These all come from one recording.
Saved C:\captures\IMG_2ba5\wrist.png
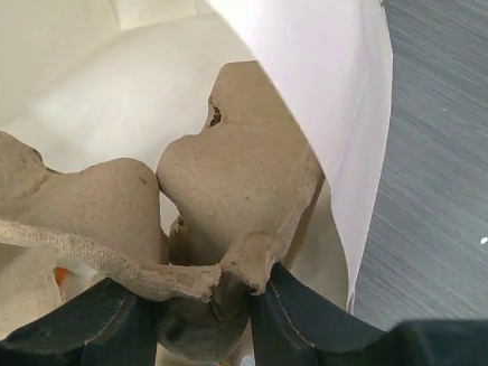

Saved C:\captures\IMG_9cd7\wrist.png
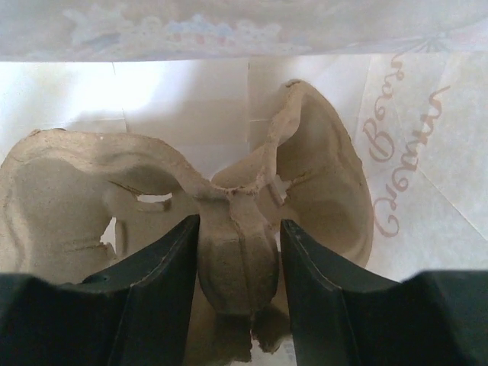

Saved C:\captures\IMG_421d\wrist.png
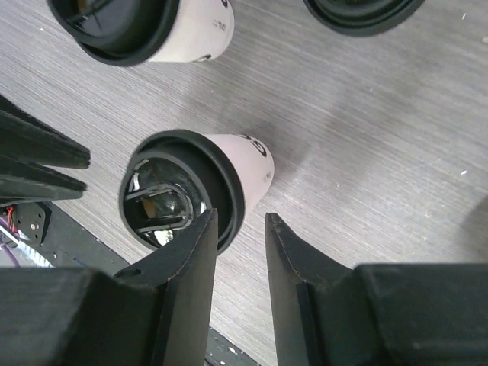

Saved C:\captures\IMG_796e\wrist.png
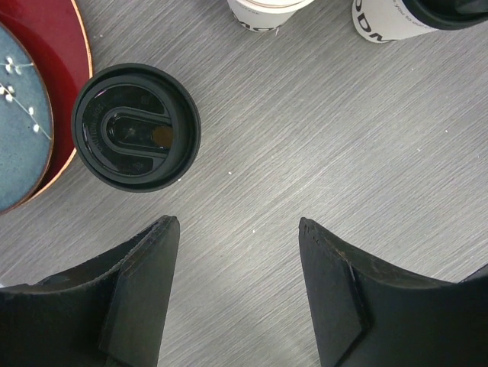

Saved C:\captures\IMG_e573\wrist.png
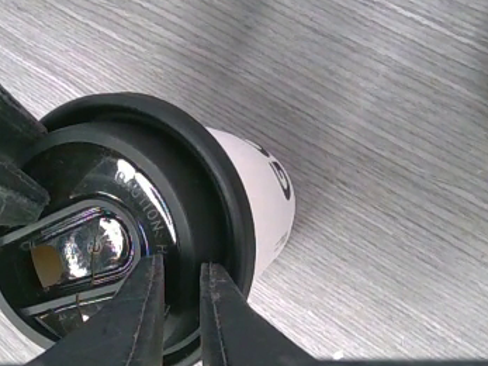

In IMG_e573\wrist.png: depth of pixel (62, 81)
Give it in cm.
29.4 cm.

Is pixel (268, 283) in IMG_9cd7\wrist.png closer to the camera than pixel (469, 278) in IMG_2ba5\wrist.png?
Yes.

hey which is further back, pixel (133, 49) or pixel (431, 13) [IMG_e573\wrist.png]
Pixel (133, 49).

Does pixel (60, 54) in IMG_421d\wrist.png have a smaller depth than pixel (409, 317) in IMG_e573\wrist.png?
No.

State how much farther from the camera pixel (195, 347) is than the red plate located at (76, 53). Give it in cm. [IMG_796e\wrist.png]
9.0 cm.

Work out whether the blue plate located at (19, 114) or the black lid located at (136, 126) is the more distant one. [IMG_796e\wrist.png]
The blue plate.

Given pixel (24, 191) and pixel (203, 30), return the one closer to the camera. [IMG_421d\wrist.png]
Pixel (24, 191).

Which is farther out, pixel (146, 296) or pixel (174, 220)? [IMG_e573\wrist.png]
Pixel (174, 220).

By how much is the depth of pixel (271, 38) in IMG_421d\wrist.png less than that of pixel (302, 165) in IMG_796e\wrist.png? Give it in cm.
7.7 cm.

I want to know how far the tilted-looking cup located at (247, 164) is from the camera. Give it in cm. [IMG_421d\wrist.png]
20.6 cm.

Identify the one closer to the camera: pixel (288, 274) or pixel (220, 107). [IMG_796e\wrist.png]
Pixel (220, 107).

